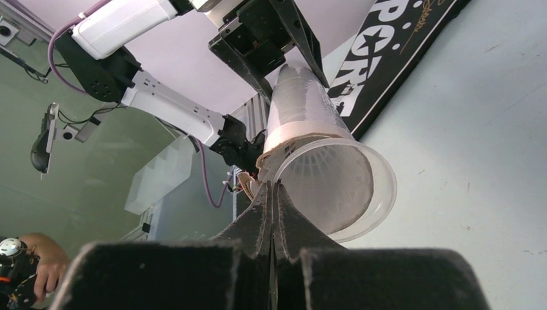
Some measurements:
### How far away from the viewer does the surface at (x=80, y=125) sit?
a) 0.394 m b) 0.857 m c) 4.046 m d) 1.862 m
b

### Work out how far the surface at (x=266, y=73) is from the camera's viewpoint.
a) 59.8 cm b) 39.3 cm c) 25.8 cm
b

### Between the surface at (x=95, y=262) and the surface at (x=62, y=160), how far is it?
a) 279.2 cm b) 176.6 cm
b

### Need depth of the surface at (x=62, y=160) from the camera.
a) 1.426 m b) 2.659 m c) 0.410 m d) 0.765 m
a

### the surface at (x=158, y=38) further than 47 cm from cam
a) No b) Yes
b

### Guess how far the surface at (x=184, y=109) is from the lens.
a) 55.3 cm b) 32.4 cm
a

